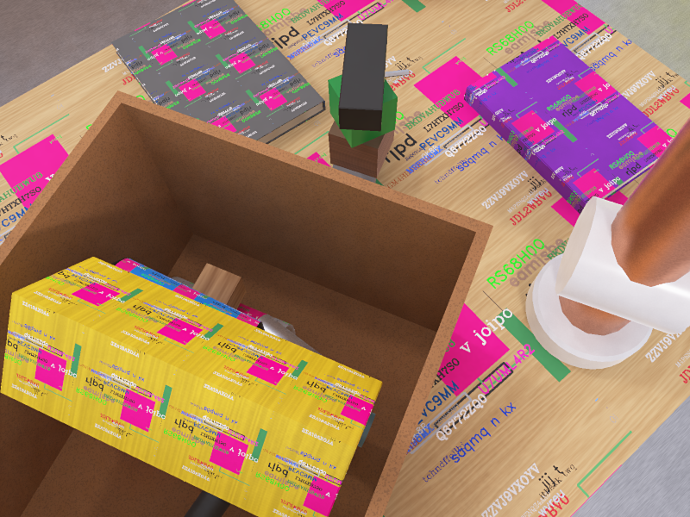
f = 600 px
the box located at (187, 389) camera distance (meters)	0.329
the surface at (214, 409) distance from lens (meters)	0.328
dist the surface at (197, 136) to the surface at (214, 409) (meters)	0.216
the book located at (567, 122) depth estimate (meters)	0.680
greater camera distance (the surface at (267, 302), the surface at (26, 471))	surface at (267, 302)
